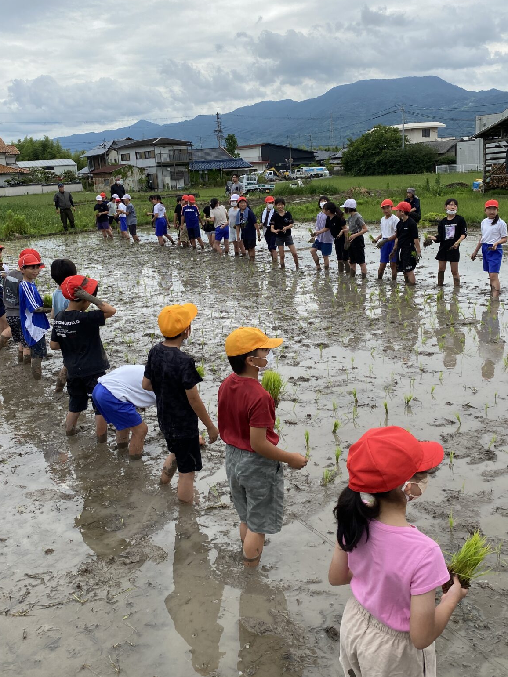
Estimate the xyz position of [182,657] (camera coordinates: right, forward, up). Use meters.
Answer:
(-0.37, 3.07, -1.66)

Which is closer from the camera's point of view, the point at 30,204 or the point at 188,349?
the point at 188,349

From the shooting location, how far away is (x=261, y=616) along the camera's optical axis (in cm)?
332

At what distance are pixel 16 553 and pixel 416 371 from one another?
4655 millimetres

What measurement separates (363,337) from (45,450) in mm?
4653

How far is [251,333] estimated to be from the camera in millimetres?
3146

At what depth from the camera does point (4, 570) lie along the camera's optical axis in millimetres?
3828

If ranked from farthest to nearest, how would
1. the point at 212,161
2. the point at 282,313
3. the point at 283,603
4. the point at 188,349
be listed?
the point at 212,161, the point at 282,313, the point at 188,349, the point at 283,603

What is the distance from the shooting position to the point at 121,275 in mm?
14795

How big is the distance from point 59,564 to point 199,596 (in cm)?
104

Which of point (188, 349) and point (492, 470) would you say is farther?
point (188, 349)

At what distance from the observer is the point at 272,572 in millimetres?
3685

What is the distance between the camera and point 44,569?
12.6 ft

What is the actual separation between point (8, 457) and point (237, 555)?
277 centimetres

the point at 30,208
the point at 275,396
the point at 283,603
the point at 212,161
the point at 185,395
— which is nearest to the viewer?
the point at 283,603

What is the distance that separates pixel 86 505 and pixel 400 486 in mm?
3287

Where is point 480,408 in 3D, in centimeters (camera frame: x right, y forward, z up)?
(221, 581, -68)

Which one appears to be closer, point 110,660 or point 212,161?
point 110,660

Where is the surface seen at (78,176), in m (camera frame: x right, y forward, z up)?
(-21.92, 72.41, 20.20)

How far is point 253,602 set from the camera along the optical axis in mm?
3439

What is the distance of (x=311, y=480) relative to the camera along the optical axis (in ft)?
15.6

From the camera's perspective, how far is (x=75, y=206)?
37.2m

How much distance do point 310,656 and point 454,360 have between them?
4.91 m
